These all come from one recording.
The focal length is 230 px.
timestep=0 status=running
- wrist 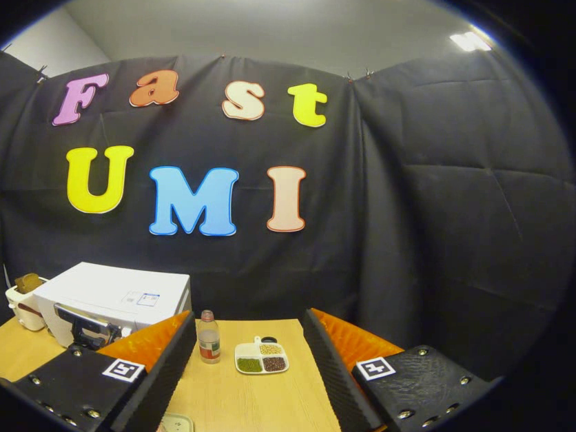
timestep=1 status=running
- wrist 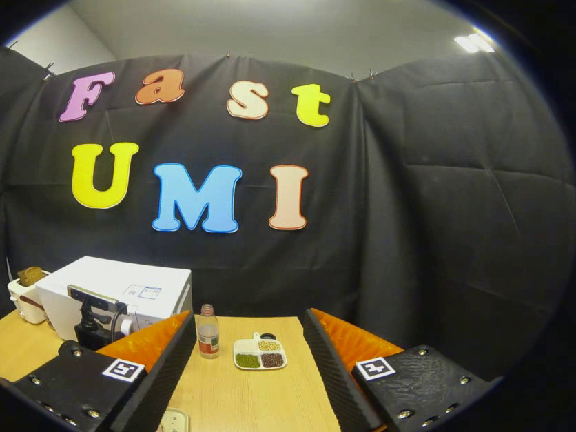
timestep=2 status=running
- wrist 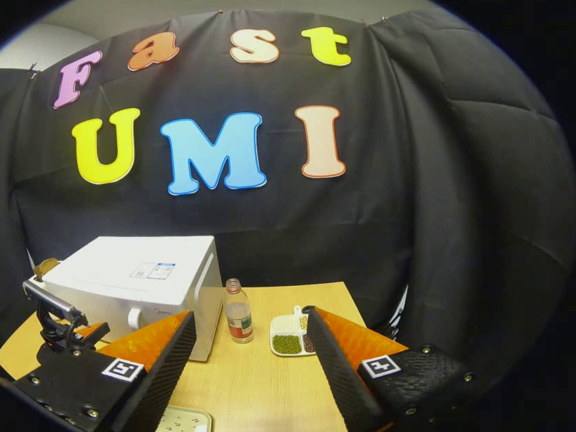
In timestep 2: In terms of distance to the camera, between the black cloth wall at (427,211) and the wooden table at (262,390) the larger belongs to the black cloth wall.
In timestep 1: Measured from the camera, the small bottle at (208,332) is 46cm away.
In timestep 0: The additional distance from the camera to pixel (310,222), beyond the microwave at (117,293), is 53cm.
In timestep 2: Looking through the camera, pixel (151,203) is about 66cm away.
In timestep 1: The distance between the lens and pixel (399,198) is 83cm.
